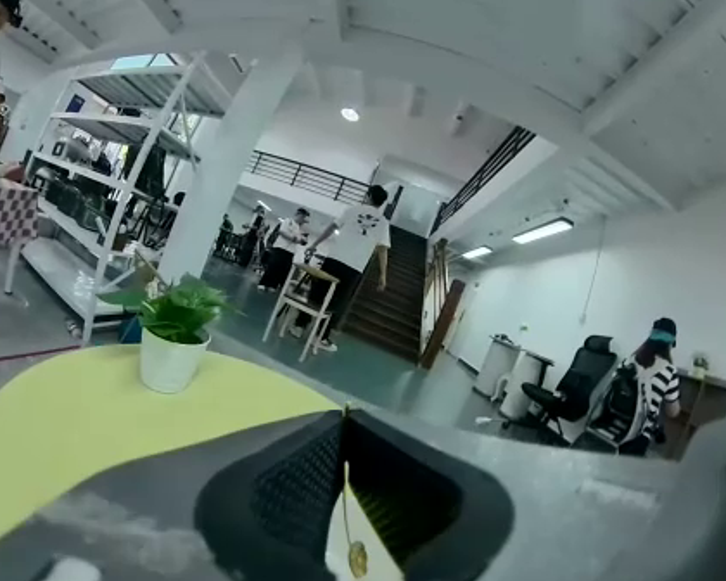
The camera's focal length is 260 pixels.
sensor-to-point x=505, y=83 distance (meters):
1.44
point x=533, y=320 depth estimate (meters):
3.12
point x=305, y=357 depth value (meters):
1.99
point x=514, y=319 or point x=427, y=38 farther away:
point x=514, y=319
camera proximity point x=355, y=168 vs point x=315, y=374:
point x=315, y=374
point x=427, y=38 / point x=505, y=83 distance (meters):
0.64
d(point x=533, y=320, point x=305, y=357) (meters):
2.89
